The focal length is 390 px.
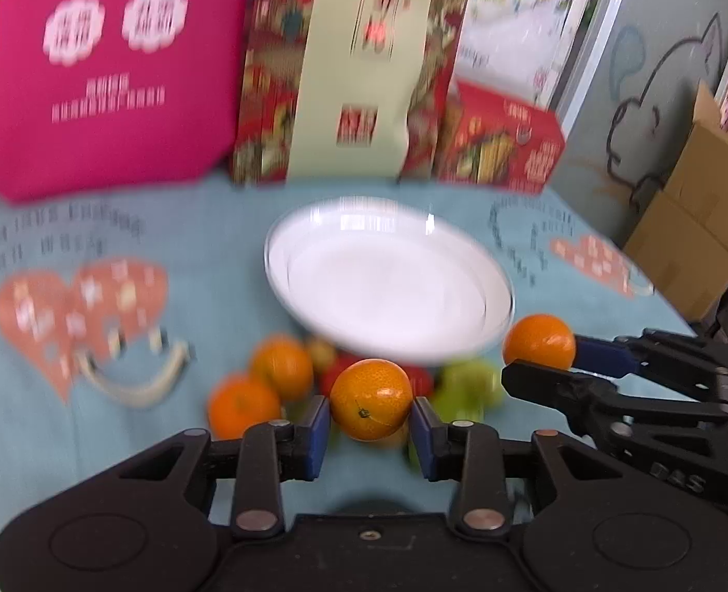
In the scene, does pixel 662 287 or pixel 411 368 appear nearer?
pixel 411 368

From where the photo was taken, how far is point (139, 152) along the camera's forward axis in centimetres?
33.0

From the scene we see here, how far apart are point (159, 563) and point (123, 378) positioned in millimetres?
190

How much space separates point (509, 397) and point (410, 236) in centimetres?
19.2

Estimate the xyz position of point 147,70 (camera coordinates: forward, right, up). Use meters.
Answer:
(0.293, -0.216, 0.228)

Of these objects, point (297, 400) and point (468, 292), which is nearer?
point (297, 400)

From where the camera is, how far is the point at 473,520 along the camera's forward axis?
0.057 m

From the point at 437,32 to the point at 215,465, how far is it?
1.524ft

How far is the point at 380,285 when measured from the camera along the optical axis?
32.0 cm

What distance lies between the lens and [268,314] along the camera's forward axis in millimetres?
269

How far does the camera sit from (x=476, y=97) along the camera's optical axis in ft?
1.513

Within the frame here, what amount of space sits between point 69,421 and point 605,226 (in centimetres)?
132.0

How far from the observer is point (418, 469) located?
0.665ft

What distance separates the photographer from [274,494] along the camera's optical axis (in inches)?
2.61

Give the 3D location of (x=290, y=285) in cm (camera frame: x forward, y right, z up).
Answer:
(28.6, -5.5, 0.8)

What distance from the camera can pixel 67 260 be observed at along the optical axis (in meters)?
0.249

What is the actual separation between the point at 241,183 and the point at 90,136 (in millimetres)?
183

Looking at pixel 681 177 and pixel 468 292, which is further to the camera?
pixel 681 177

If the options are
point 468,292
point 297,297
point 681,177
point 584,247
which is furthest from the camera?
point 681,177

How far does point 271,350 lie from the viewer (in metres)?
0.213

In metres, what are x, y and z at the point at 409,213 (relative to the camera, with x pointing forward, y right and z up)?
(0.382, 0.046, 0.083)

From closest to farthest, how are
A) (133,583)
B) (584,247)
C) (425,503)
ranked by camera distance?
(133,583) → (425,503) → (584,247)

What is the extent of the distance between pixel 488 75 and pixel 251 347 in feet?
2.032
